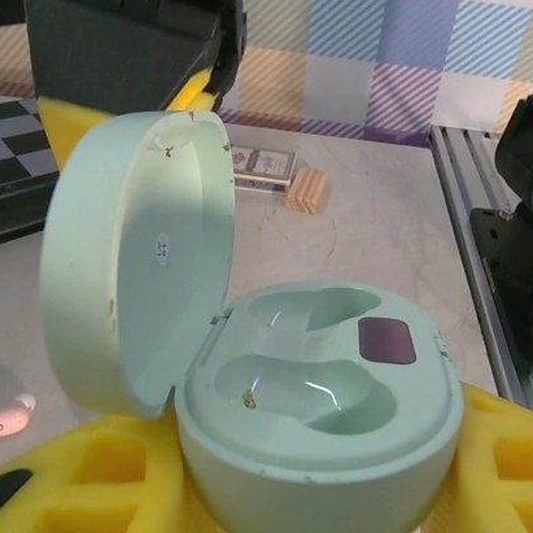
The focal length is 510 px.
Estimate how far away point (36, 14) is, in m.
0.159
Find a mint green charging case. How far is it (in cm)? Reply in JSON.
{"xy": [313, 390], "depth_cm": 6.9}
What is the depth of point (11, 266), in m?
0.384
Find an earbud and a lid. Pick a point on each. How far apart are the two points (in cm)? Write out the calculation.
Earbud: pixel (9, 422), depth ≈ 27.2 cm
Lid: pixel (136, 257), depth ≈ 7.3 cm
Difference across the image ≈ 17.4 cm
Depth difference = 27.2 - 7.3 = 19.9 cm
Straight-line distance = √(difference across the image² + depth difference²) = √(17.4² + 19.9²) = 26.4 cm
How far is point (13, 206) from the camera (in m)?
0.399
